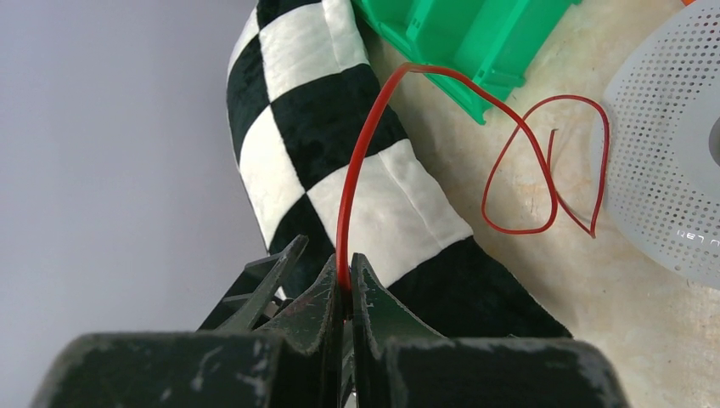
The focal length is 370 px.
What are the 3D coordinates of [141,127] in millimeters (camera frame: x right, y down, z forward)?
(-450, -163, 749)

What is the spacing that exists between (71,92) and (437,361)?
878 millimetres

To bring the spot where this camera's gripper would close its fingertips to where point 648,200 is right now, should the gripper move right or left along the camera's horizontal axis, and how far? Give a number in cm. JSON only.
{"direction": "right", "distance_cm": 21.6}

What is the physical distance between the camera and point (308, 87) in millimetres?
497

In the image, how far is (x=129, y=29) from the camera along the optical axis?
0.729 m

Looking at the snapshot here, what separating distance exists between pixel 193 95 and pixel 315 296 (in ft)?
2.747

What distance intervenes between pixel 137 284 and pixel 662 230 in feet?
2.793

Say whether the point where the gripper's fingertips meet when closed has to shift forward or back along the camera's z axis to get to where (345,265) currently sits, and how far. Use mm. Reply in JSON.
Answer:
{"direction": "back", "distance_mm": 26}

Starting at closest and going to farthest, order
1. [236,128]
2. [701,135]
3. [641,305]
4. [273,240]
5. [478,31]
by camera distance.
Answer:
1. [701,135]
2. [641,305]
3. [478,31]
4. [273,240]
5. [236,128]

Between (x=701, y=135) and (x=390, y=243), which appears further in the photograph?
(x=390, y=243)

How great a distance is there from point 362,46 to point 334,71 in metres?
0.071

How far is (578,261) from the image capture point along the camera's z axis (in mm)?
371

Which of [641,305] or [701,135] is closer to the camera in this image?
[701,135]

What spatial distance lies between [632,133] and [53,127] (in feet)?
2.844

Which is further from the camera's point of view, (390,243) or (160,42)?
(160,42)

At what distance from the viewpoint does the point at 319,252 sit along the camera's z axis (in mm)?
444

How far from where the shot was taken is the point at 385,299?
93mm

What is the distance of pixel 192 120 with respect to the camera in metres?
0.806

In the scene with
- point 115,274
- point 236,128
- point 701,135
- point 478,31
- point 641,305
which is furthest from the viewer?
point 115,274

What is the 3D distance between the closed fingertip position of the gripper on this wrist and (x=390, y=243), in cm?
25.6

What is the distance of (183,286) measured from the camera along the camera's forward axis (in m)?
0.808

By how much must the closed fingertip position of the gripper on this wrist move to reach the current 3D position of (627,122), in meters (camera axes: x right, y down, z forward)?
(0.206, -0.084, 0.125)

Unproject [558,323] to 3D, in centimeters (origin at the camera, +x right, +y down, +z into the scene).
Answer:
(19.3, 11.4, 35.4)

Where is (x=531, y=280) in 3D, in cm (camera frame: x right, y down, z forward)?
(19.4, 8.4, 41.4)

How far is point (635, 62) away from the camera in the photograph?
26.7 cm

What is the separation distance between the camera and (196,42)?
0.805m

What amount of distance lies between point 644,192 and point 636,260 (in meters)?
0.095
